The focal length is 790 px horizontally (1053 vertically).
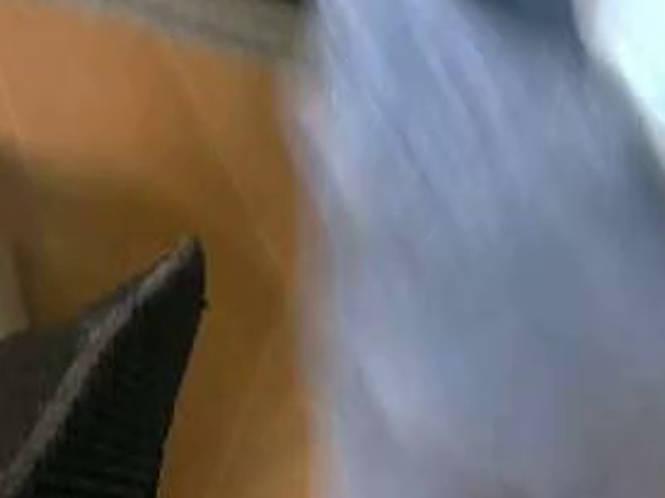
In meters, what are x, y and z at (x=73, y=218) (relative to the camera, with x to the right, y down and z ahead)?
(-0.205, -0.018, 0.661)

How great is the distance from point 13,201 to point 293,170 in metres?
0.23

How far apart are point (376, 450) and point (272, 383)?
15.42 inches

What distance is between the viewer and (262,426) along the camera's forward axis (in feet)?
1.79

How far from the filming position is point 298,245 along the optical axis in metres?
0.65

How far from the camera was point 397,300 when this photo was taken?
166 millimetres

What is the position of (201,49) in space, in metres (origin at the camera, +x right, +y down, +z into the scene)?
(-0.127, -0.149, 0.804)

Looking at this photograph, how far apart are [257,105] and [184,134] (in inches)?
2.82

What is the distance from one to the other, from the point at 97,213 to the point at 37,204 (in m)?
0.05

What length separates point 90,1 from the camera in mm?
840

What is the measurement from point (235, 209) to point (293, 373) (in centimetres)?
14.5

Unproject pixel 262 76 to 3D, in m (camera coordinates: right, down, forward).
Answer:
(-0.066, -0.127, 0.781)

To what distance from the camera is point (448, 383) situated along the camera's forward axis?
160 millimetres

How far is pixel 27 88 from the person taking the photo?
75.9cm

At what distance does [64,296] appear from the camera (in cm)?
61.4

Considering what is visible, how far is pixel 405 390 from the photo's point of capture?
167 mm

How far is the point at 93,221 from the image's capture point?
662mm
